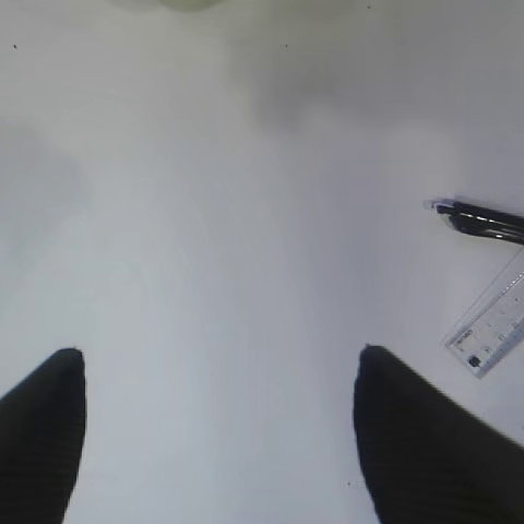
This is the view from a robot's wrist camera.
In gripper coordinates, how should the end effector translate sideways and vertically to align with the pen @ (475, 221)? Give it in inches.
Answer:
right by 5.6 inches / down by 0.8 inches
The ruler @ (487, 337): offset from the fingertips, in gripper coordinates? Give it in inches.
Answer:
right by 6.0 inches / down by 3.4 inches / forward by 6.5 inches
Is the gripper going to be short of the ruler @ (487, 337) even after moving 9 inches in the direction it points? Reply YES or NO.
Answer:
NO
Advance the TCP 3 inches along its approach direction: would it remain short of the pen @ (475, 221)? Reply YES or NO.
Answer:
YES
